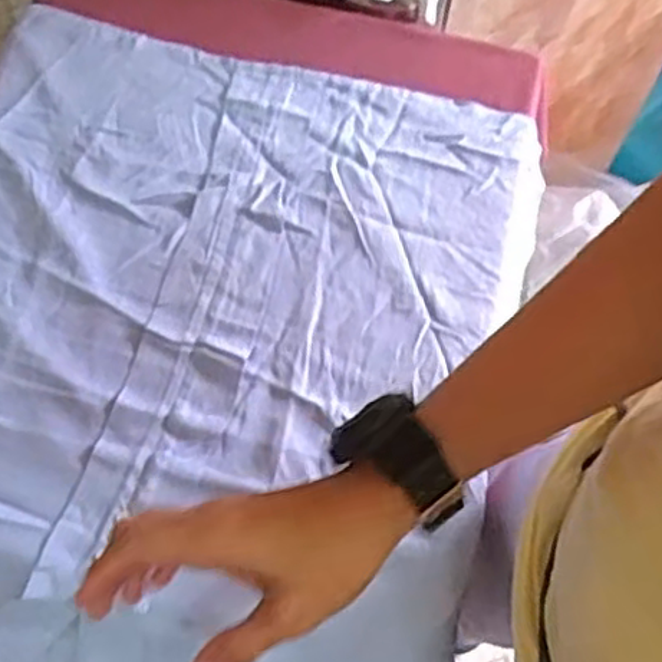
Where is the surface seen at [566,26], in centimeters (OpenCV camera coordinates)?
(27.6, -36.1, 112.0)

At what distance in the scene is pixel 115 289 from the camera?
2.079 ft

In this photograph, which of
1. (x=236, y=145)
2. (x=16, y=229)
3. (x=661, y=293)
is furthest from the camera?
(x=236, y=145)

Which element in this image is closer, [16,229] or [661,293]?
[661,293]

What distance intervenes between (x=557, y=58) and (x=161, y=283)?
2.388ft

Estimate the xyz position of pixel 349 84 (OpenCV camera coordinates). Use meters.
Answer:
(0.012, -0.211, 0.768)

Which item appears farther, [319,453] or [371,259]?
[371,259]

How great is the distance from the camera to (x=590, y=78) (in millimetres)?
1226

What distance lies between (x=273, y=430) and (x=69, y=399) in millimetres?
149

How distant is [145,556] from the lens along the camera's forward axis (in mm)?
378

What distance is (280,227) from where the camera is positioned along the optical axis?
2.239ft

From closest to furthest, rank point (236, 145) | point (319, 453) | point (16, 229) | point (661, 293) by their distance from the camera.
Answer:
point (661, 293) → point (319, 453) → point (16, 229) → point (236, 145)

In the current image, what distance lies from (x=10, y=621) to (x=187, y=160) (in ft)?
1.301

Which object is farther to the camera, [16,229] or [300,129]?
[300,129]

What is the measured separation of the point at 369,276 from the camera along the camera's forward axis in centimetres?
67.6

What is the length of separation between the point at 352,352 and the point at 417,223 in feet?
0.449

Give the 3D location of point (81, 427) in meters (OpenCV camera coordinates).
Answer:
(-0.177, 0.067, 0.570)

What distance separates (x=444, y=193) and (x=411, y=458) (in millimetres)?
384

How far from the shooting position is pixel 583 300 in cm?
40.3

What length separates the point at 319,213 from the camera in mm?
697

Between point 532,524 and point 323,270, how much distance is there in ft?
0.895

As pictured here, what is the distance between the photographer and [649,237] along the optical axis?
0.400 meters

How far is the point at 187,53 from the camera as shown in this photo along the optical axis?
75.9cm
